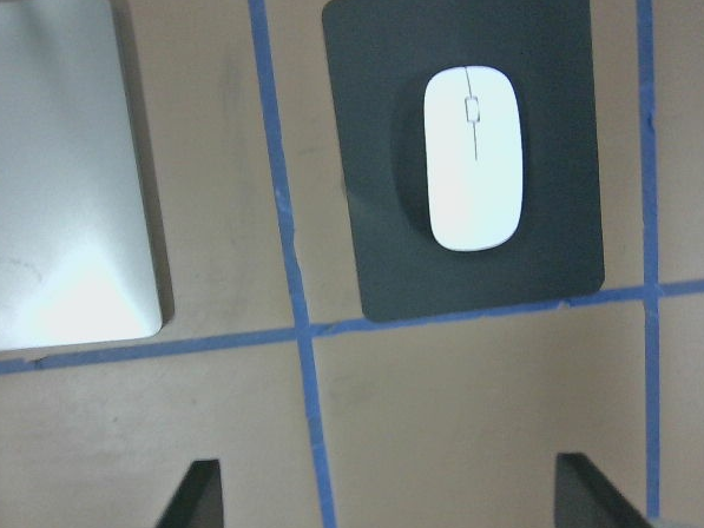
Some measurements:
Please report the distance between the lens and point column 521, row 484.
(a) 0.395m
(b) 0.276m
a
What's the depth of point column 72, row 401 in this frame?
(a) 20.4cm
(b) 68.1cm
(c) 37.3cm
c
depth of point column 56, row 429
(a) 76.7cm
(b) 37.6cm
b
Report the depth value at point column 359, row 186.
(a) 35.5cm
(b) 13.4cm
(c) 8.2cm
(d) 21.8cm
a
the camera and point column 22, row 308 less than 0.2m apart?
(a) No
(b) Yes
a
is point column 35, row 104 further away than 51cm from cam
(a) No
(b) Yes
a
